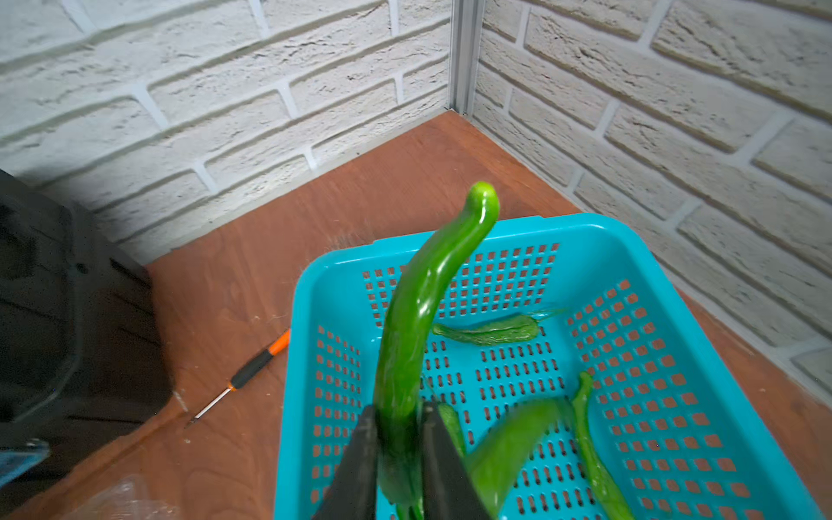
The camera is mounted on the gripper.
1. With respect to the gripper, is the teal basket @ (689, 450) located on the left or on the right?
Right.
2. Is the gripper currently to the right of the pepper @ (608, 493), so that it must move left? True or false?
False.
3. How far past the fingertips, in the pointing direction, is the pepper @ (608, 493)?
~6.3 centimetres.
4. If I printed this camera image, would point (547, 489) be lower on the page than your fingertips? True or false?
True.
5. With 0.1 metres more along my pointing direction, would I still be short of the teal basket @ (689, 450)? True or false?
False.
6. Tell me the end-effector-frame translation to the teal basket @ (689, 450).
18.3 centimetres to the right, 10.1 centimetres down and 5.6 centimetres forward.
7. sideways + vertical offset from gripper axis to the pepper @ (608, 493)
15.4 centimetres to the right and 16.3 centimetres down.
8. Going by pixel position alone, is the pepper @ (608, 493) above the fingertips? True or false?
False.
